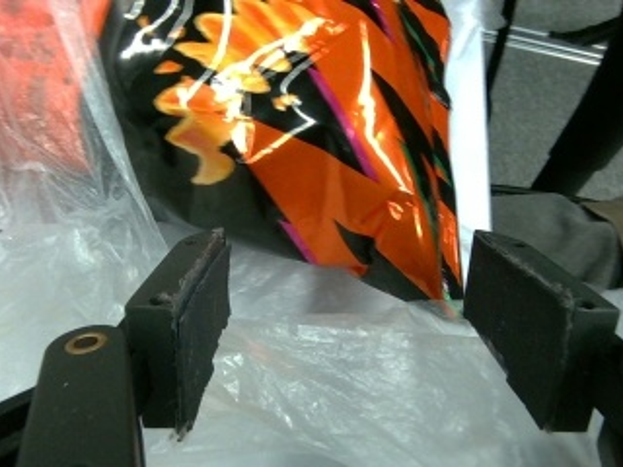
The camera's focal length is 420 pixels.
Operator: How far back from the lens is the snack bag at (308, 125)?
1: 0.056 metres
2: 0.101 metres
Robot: 2
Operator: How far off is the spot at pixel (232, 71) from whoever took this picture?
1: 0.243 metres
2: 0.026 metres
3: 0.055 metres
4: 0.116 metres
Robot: 4
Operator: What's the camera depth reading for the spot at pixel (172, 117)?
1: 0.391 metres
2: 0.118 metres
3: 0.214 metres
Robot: 2
